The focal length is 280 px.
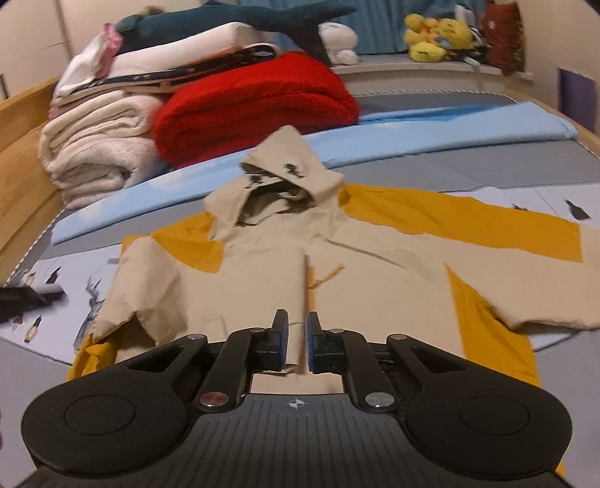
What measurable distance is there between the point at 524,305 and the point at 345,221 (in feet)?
0.982

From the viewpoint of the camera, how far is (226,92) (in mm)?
611

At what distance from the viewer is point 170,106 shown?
664 mm

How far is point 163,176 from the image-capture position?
2.367ft

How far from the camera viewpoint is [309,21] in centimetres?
63.1

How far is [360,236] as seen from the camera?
1.372 ft

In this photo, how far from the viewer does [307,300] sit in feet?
1.138

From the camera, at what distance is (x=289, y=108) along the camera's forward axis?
0.653 metres

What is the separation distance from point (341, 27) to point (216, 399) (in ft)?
4.562

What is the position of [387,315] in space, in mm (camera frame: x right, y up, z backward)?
(102, -72, -308)

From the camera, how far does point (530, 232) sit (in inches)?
13.22

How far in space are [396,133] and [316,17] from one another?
17.13 inches

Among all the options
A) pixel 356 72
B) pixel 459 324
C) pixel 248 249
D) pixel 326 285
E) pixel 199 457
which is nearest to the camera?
pixel 199 457

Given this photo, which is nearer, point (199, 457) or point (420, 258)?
point (199, 457)

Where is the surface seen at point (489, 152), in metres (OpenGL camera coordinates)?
(0.474, 0.247, -0.546)

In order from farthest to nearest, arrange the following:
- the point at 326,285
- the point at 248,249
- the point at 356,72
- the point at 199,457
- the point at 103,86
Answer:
1. the point at 356,72
2. the point at 103,86
3. the point at 248,249
4. the point at 326,285
5. the point at 199,457

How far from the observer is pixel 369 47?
4.675 feet

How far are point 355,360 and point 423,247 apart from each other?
34.1cm

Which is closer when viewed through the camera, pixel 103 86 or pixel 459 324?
pixel 459 324

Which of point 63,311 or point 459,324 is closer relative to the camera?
point 459,324

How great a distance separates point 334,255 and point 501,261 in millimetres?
246

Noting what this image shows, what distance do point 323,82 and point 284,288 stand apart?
0.564 metres

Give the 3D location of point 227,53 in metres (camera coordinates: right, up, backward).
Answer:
(-0.203, 0.571, -0.644)
